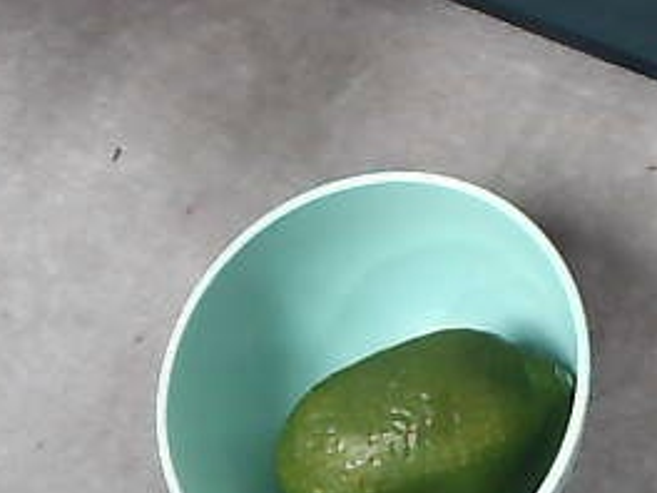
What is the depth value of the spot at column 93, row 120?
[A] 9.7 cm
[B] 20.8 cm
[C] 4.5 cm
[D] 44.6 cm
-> [D] 44.6 cm
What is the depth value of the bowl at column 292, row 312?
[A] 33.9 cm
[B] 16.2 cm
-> [A] 33.9 cm
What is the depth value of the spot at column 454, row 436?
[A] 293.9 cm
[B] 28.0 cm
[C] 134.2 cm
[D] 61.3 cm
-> [B] 28.0 cm
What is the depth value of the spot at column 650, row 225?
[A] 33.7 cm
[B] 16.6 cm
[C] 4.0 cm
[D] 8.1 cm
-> [A] 33.7 cm
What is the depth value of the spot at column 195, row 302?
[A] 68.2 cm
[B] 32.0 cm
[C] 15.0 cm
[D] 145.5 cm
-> [B] 32.0 cm
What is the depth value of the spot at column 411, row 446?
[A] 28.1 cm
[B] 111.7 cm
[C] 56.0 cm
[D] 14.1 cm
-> [A] 28.1 cm
